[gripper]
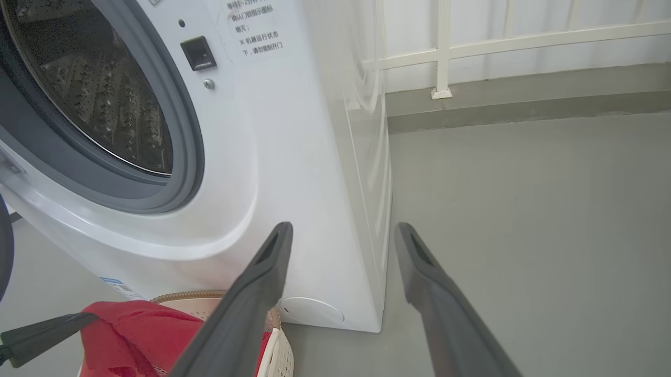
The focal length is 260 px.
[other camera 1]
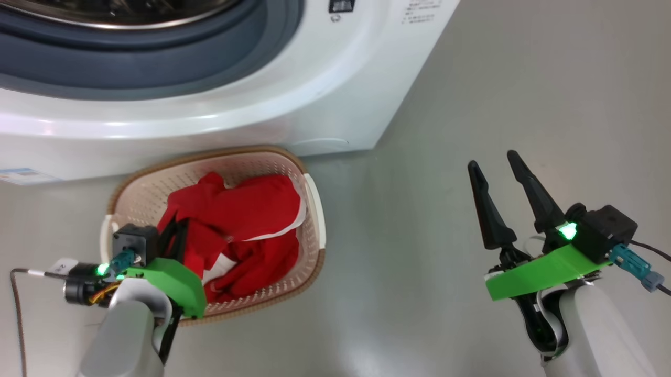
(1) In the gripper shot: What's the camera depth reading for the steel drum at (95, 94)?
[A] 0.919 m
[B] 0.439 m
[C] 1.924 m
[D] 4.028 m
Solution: [B]
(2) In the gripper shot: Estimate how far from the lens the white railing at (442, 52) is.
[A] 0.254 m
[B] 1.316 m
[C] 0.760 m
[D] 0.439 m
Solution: [C]
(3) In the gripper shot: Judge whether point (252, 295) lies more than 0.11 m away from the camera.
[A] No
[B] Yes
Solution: [A]
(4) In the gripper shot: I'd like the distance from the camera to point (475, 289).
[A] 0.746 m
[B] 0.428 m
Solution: [B]
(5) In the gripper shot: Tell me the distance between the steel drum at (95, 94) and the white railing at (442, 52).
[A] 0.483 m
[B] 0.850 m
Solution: [B]
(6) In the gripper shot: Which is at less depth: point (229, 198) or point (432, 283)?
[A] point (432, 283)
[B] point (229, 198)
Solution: [A]
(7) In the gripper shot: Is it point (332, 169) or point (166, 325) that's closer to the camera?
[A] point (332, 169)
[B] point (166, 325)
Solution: [A]
